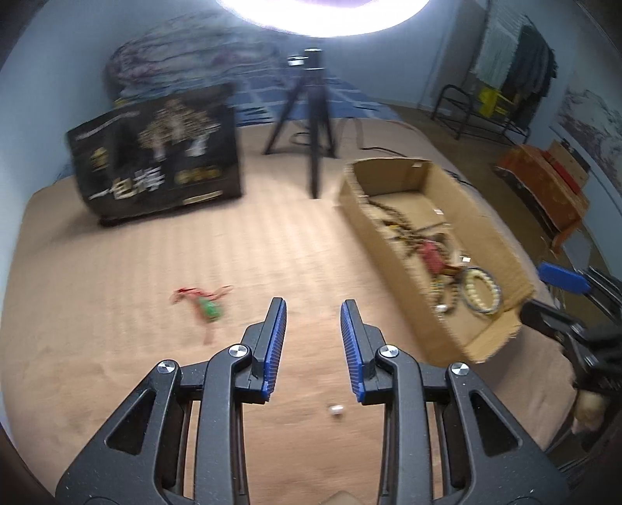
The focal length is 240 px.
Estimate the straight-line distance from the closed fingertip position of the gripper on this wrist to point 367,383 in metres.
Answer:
0.065

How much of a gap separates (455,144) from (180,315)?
1.837m

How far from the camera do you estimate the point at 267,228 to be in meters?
0.284

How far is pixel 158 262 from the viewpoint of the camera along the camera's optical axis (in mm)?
234

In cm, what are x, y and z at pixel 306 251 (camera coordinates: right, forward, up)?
(-0.6, 27.0, -0.7)

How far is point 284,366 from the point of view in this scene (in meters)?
0.191

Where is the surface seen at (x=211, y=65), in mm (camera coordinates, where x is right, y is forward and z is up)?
(-404, 699, 728)

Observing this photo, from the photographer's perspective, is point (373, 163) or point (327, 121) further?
point (327, 121)

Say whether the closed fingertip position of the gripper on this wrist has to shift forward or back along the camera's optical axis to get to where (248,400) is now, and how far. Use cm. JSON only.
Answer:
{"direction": "back", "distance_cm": 6.5}

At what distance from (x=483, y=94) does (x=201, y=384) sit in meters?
2.372

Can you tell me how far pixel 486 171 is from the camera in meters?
1.230

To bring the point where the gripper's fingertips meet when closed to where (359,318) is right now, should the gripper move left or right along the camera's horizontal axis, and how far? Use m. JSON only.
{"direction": "right", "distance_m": 0.022}

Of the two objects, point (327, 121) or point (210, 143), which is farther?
point (327, 121)

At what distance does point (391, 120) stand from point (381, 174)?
0.360 m

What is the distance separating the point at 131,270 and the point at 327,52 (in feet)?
5.444

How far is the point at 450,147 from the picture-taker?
4.369 feet

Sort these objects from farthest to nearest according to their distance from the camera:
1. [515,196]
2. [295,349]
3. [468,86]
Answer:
1. [468,86]
2. [515,196]
3. [295,349]

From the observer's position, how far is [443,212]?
327mm

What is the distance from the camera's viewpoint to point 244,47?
2.277ft

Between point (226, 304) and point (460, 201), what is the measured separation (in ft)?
1.092

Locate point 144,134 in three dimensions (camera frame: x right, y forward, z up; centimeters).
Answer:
(-19.4, 20.6, 12.9)

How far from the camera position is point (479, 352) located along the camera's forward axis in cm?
17.1

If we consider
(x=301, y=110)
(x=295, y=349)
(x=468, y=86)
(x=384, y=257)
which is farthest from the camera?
(x=468, y=86)

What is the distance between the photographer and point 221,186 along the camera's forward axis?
0.925 ft

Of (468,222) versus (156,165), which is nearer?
(156,165)

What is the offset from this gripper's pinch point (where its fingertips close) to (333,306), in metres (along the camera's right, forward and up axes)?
(0.022, 0.103, -0.026)

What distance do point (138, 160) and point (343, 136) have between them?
14.92 inches
